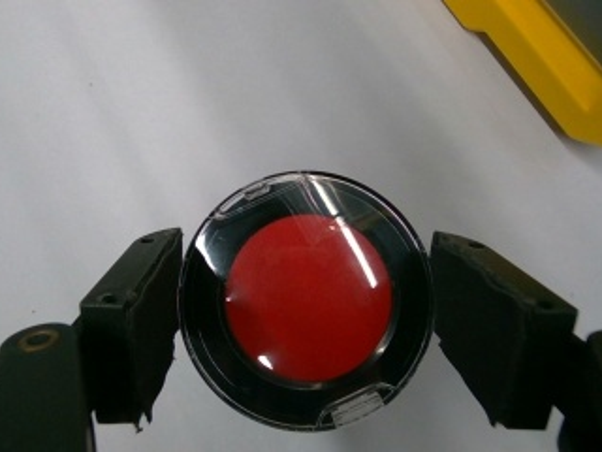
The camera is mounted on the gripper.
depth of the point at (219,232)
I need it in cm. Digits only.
8.3
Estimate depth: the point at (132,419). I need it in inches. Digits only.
2.6
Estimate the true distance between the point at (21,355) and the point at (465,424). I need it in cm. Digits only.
15.7
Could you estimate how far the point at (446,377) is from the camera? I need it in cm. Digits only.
16.4
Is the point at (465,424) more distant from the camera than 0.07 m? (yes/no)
Yes
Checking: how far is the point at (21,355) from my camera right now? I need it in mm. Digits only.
56
